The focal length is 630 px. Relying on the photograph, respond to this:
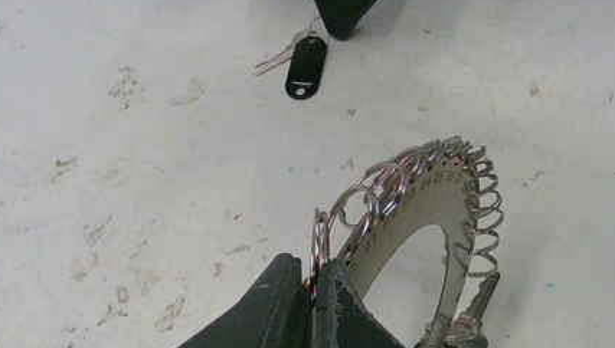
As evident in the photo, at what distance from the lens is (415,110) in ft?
1.226

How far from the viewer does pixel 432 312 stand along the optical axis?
0.307 meters

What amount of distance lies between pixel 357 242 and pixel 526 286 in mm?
185

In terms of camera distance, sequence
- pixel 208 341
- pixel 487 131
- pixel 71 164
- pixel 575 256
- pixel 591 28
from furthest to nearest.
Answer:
pixel 71 164 → pixel 591 28 → pixel 487 131 → pixel 575 256 → pixel 208 341

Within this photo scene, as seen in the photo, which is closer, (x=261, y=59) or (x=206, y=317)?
(x=206, y=317)

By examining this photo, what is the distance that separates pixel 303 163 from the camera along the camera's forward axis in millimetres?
370

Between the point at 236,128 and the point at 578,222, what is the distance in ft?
0.678

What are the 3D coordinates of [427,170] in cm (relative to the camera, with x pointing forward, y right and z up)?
(17.3, 3.4, 0.1)

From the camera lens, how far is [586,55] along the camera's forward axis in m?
0.370

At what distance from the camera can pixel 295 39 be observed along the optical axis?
1.389 ft

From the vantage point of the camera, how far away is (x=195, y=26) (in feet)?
1.475

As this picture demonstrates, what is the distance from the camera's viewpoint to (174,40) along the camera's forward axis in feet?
1.461

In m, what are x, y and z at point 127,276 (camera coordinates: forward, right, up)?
(0.354, -0.101, -0.058)

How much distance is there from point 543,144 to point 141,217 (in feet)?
0.773

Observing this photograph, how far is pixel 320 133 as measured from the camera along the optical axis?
0.379 meters

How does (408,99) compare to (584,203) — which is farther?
(408,99)

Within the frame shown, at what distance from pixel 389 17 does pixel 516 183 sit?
149 millimetres

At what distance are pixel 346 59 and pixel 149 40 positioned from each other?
14.6 centimetres

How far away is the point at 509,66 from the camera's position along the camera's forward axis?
377 mm

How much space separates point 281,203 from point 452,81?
12.9 cm

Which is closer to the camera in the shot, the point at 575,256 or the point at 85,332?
the point at 575,256

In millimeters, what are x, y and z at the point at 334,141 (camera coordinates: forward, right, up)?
(374, 17, 19)

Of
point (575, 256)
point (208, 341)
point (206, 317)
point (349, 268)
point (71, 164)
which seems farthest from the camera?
point (71, 164)
